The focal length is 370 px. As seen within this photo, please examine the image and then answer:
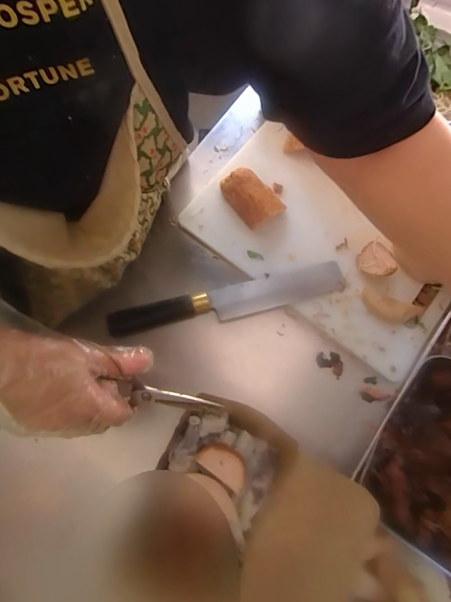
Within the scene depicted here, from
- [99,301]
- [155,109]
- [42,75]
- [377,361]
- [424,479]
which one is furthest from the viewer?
[99,301]

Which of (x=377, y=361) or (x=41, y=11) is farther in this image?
(x=377, y=361)

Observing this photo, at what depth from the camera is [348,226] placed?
0.50 metres

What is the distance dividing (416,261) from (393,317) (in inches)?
5.99

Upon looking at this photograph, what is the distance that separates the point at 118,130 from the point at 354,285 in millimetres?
355

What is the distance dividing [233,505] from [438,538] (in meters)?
0.21

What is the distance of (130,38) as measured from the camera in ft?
0.65

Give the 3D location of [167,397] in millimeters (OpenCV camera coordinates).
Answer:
(-58, 97, 372)

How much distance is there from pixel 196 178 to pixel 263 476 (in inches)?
15.76

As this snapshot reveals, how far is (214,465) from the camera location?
384 millimetres

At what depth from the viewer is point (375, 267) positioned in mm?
469

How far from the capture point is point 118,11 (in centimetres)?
18.5

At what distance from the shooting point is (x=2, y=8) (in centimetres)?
16.1

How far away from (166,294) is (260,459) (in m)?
0.25

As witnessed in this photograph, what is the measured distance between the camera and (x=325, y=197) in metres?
0.52

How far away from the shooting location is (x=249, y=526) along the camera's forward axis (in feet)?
1.29

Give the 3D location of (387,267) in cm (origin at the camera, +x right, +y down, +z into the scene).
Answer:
(20.1, -4.1, 46.0)

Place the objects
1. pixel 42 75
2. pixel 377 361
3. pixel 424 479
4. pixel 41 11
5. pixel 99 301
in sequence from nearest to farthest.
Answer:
pixel 41 11
pixel 42 75
pixel 424 479
pixel 377 361
pixel 99 301

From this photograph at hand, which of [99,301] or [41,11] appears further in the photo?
[99,301]

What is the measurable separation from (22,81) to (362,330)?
41.8 centimetres

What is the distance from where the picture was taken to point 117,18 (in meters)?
0.19

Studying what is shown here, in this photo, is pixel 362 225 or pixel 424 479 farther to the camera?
pixel 362 225

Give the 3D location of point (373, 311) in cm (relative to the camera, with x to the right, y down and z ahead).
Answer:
(18.9, 1.3, 47.2)
